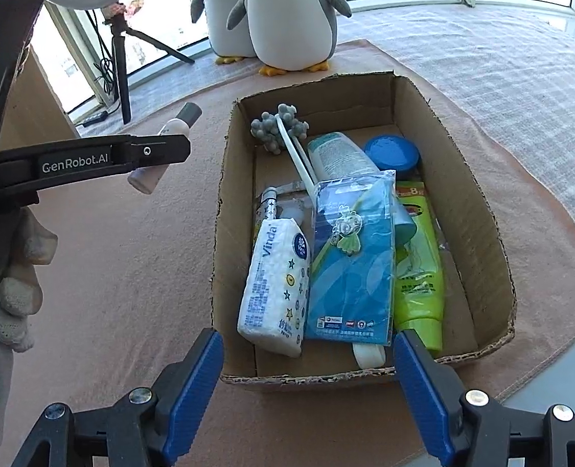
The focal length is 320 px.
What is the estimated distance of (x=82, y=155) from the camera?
107 millimetres

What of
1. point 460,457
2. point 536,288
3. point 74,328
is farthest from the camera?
point 74,328

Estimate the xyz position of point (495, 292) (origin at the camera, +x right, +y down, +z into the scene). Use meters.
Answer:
(0.122, 0.034, 0.155)

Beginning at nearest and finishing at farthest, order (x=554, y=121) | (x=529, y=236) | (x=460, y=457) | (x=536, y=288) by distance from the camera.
(x=460, y=457), (x=536, y=288), (x=529, y=236), (x=554, y=121)

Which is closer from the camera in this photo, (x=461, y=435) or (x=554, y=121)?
(x=461, y=435)

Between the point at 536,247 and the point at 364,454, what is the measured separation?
0.700 ft

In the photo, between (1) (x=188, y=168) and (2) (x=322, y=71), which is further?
(2) (x=322, y=71)

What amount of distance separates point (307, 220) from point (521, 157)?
0.796ft

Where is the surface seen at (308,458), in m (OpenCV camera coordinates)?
(0.011, 0.145, 0.166)

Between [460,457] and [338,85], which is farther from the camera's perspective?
[338,85]

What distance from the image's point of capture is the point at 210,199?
12.22 inches

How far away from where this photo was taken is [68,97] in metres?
0.53

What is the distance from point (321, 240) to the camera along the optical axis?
0.21 m

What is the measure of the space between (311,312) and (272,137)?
0.17 metres

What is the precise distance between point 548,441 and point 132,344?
11.12 inches

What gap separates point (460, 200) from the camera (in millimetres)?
199

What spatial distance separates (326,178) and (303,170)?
0.03 meters

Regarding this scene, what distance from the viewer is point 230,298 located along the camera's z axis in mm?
193

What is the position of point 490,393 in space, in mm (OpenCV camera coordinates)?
(135, 106, 159)

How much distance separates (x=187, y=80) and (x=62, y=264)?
0.38 m

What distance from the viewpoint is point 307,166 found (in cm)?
28.6

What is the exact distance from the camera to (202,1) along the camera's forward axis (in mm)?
443

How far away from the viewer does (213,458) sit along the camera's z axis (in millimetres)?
175
